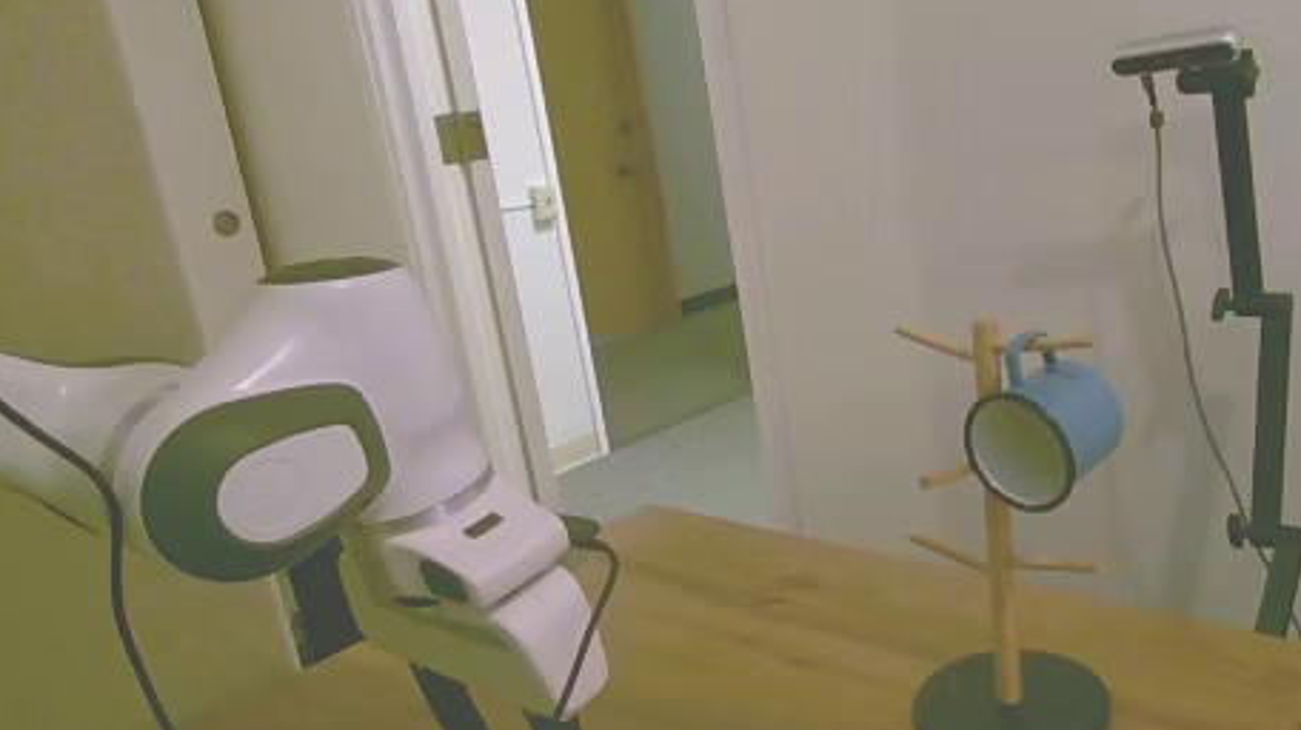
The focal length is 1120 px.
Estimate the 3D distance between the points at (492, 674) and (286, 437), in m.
0.19
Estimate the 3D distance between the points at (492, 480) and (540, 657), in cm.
10.6
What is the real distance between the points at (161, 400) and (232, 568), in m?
0.09
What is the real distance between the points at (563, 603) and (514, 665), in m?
0.05
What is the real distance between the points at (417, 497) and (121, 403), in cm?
14.5
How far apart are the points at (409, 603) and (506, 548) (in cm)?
8.4
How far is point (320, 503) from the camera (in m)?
0.53
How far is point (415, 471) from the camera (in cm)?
58.4
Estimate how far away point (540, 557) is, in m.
0.59
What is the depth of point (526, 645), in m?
0.58
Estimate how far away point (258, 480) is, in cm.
50.6
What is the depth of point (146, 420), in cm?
51.4
